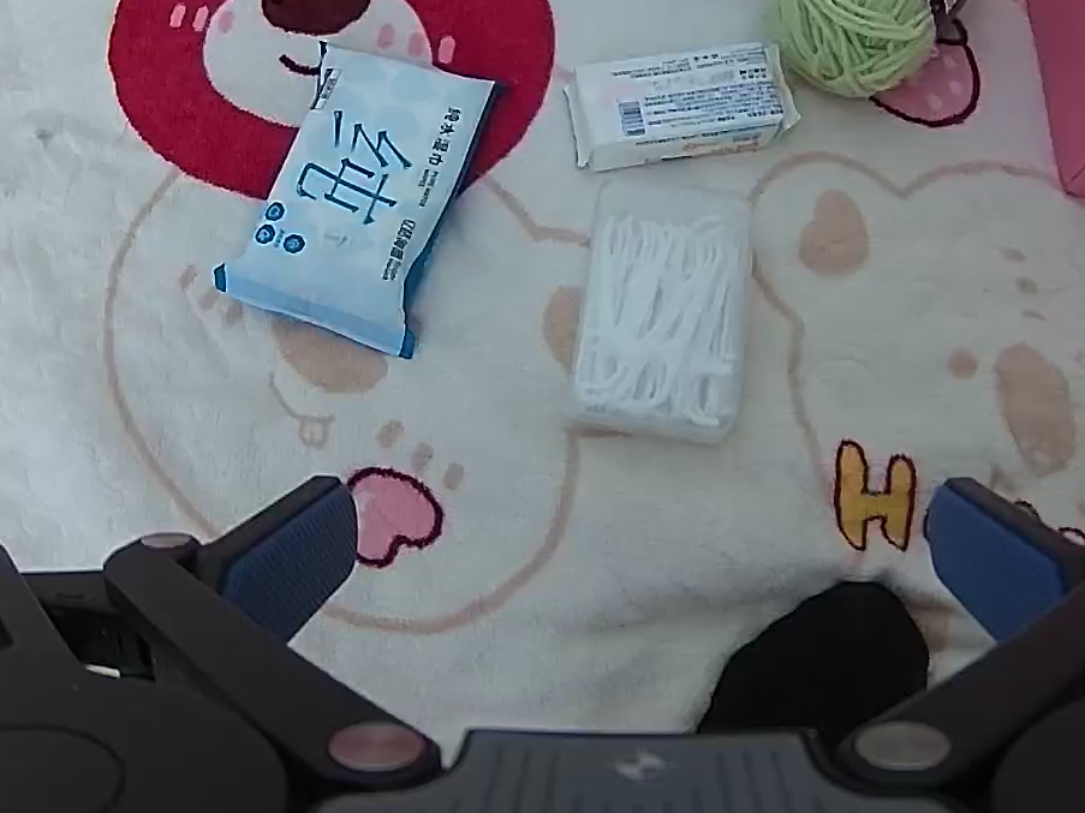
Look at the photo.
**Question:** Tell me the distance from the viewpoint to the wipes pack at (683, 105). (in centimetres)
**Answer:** Approximately 34.5 centimetres

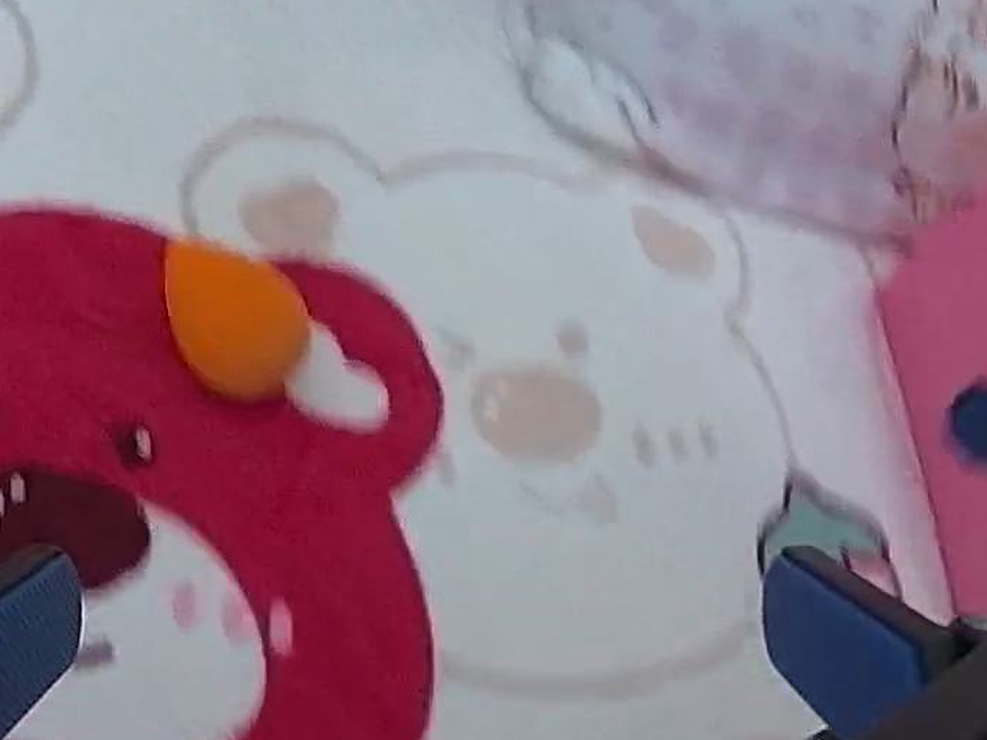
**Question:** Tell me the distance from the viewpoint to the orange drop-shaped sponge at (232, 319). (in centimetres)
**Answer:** Approximately 30.9 centimetres

